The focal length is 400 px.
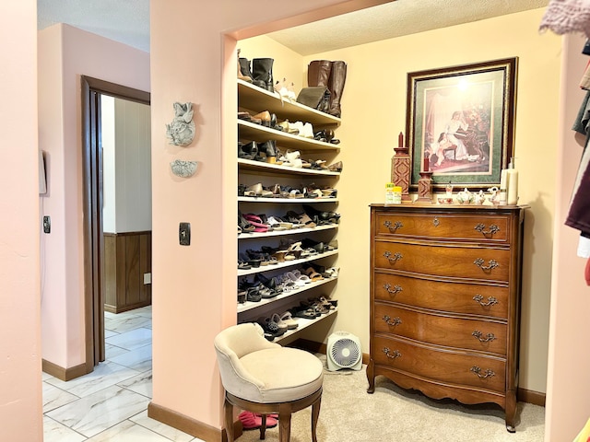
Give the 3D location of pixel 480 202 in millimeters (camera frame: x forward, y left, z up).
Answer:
(2688, -1252, 127)

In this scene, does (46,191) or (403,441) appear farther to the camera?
(46,191)

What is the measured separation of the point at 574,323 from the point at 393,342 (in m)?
1.46

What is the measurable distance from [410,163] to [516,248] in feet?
3.36

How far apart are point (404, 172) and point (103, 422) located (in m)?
2.58

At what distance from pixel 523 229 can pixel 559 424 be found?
5.11 ft

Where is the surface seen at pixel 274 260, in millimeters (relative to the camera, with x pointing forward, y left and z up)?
(2666, 139, -262)

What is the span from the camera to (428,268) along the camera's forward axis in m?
2.53

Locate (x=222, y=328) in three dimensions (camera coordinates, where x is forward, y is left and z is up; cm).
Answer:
(212, 39, -57)

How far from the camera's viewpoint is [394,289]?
267 centimetres

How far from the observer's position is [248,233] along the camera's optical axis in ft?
7.78

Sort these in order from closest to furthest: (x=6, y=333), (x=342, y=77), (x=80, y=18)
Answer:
(x=6, y=333)
(x=80, y=18)
(x=342, y=77)

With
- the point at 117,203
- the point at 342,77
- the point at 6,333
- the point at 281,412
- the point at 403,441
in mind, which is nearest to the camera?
the point at 6,333

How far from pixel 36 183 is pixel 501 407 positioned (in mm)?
2701

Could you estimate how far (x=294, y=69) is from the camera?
11.1ft

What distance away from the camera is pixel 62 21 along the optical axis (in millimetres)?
2814

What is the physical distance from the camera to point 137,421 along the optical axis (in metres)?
2.39

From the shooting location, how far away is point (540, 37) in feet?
8.46

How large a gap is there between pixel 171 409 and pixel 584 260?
2204 millimetres

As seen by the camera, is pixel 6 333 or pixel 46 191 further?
pixel 46 191

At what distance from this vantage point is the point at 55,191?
115 inches

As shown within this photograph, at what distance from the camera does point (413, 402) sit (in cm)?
266

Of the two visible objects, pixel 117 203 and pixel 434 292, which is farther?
pixel 117 203
